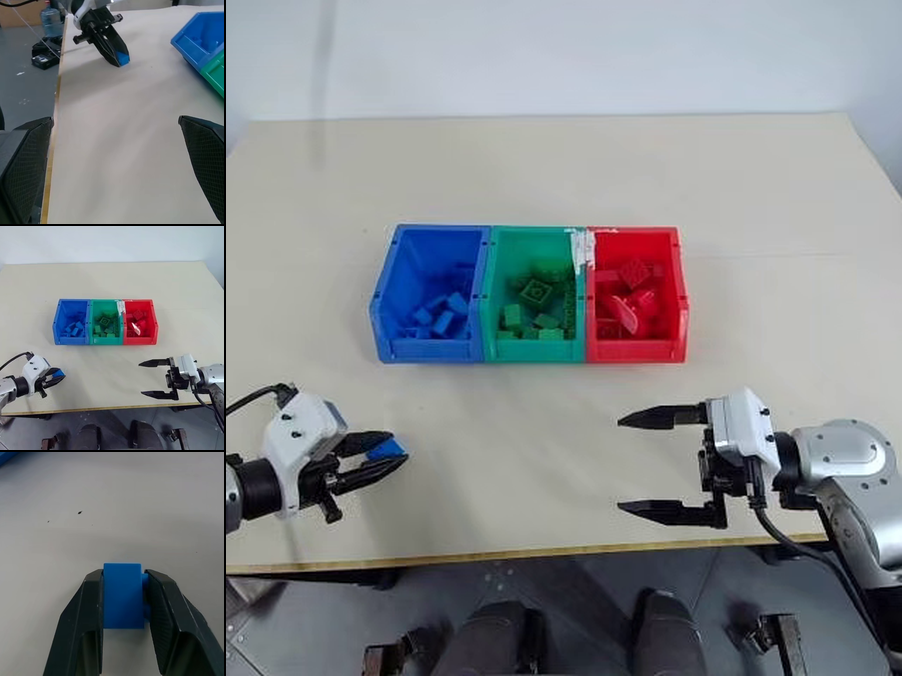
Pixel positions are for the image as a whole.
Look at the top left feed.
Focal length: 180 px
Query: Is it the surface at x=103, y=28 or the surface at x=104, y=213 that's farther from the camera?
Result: I think the surface at x=103, y=28.
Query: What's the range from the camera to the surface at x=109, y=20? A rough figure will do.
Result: About 32 cm from the camera.
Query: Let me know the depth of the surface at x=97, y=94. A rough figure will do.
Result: The camera is 28 cm from the surface at x=97, y=94.
